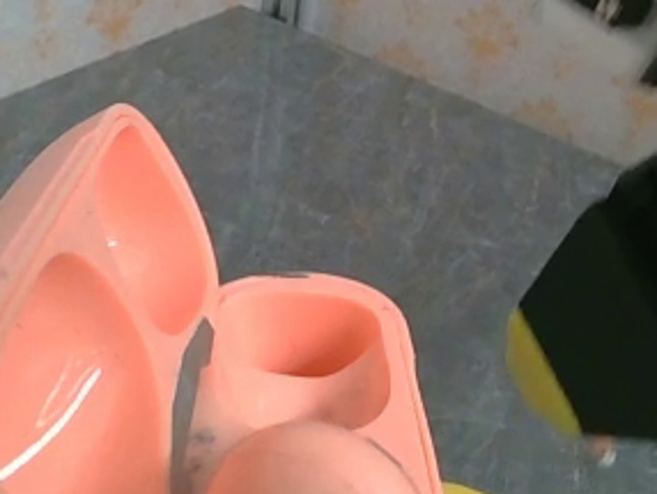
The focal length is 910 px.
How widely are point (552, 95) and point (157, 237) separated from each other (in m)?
0.706

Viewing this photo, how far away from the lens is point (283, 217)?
1.842 ft

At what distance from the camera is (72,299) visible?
0.227ft

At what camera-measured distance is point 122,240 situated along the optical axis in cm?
8.6

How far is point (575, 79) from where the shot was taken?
0.736 metres

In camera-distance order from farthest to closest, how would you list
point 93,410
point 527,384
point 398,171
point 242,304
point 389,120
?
point 389,120 → point 398,171 → point 527,384 → point 242,304 → point 93,410

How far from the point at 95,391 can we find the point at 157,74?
25.33 inches

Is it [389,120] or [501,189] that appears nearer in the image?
[501,189]

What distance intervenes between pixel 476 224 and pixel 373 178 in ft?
0.254

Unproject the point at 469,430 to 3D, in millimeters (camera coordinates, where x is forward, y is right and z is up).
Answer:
(444, 68, -88)

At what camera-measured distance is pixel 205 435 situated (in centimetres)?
7.5

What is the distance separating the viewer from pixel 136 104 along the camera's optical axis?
25.38 inches

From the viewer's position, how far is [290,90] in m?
0.696

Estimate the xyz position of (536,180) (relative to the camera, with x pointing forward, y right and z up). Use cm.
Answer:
(64.3, 14.6, 4.7)

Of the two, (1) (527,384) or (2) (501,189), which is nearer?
(1) (527,384)

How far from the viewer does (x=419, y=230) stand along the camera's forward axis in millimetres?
572

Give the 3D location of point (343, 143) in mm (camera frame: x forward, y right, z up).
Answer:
(642, 10, 74)

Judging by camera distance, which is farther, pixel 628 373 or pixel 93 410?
pixel 628 373

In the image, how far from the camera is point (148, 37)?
2.399ft

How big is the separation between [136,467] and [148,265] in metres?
0.025

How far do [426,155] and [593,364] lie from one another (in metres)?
0.438

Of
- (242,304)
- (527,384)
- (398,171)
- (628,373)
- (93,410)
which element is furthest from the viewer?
(398,171)
